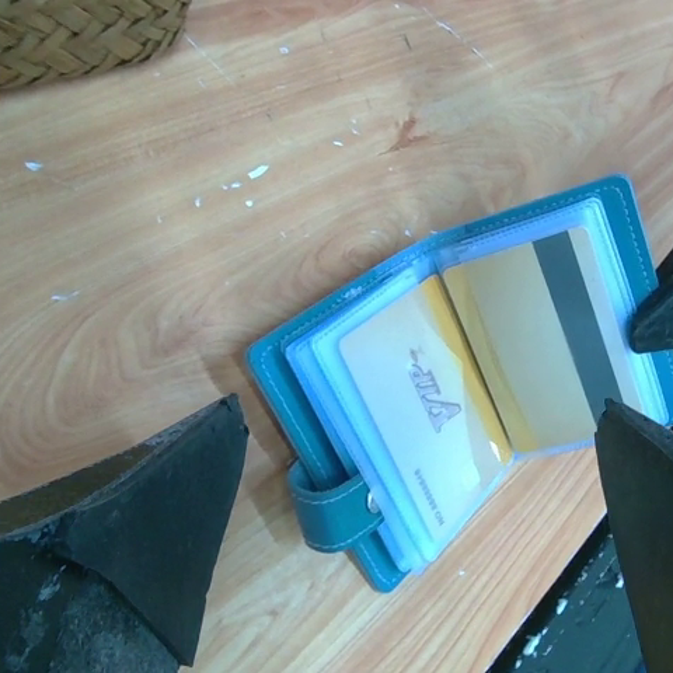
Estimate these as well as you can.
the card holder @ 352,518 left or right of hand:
Left.
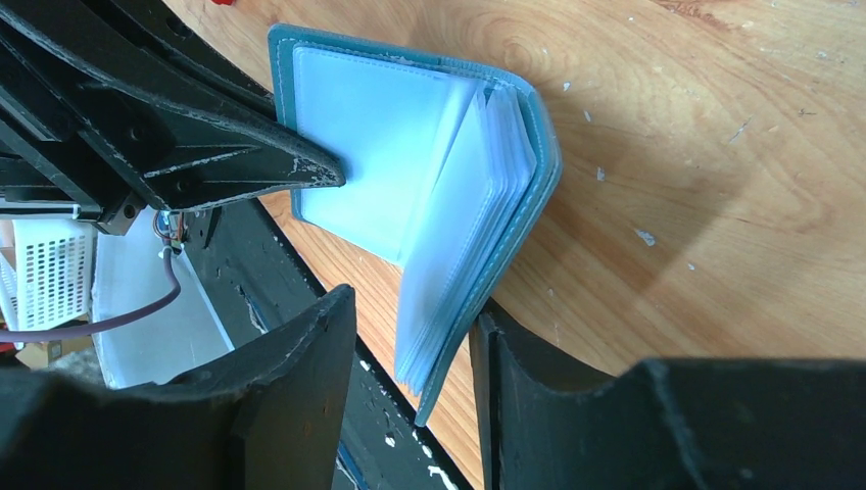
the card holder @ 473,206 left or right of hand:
Right.
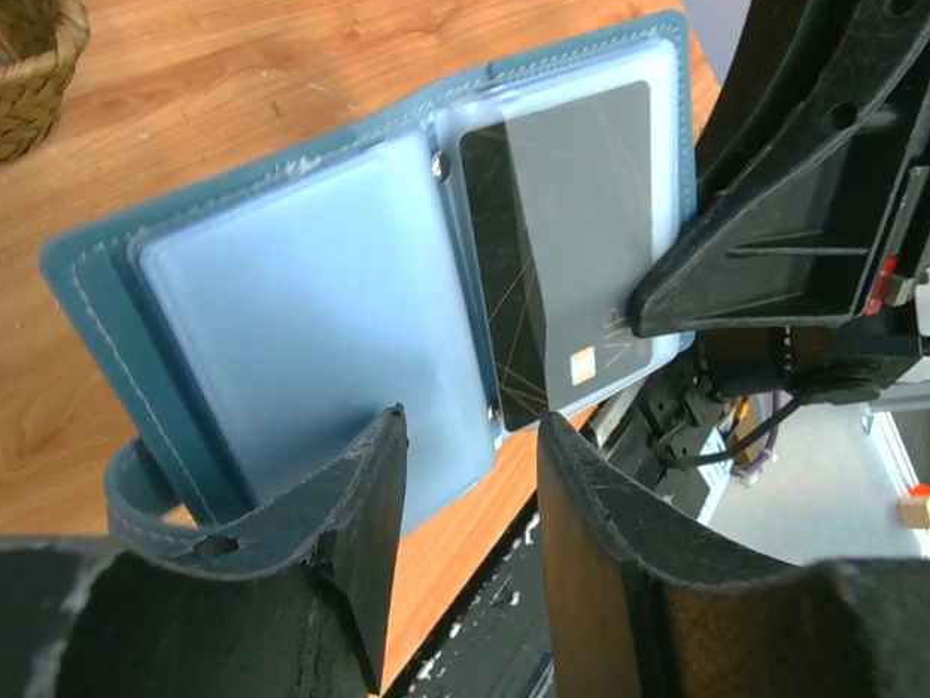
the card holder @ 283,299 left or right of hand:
Left.
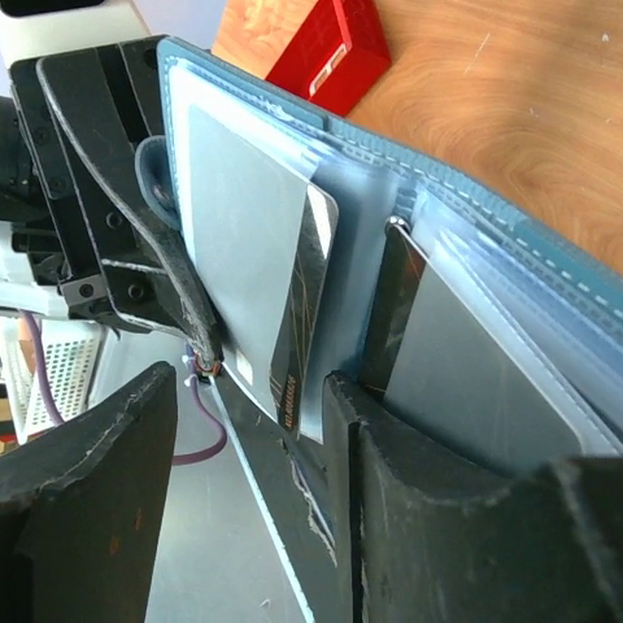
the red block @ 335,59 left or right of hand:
Right.
